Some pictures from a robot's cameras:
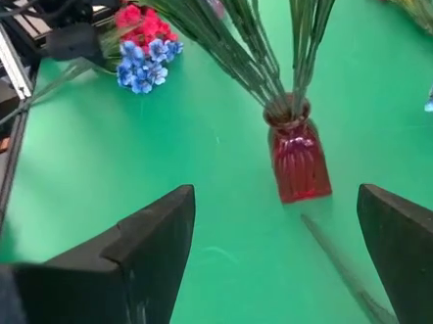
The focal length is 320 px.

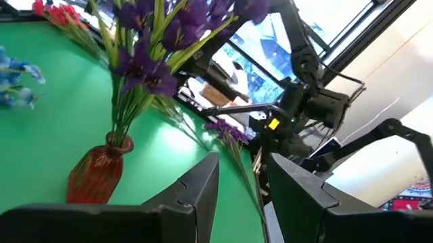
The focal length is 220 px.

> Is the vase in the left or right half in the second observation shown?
left
